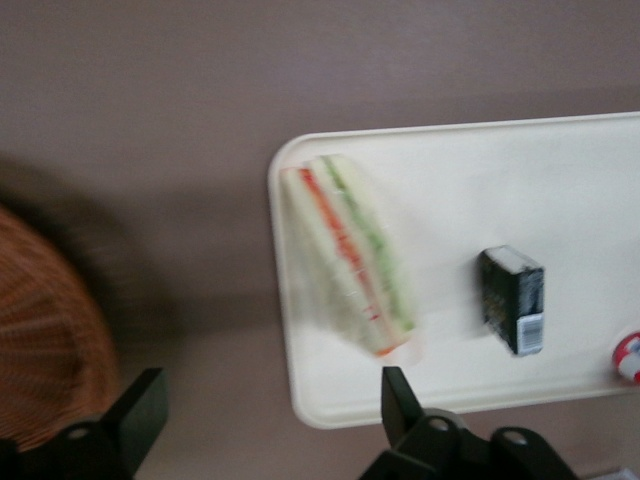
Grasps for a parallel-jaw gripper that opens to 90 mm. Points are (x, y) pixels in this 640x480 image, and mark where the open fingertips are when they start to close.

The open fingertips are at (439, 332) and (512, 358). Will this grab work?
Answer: No

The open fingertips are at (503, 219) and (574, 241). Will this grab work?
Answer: No

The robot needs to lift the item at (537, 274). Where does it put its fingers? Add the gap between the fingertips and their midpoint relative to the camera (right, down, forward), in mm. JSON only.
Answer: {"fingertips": [[467, 301], [547, 284]], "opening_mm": 70, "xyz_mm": [154, 40, 323]}

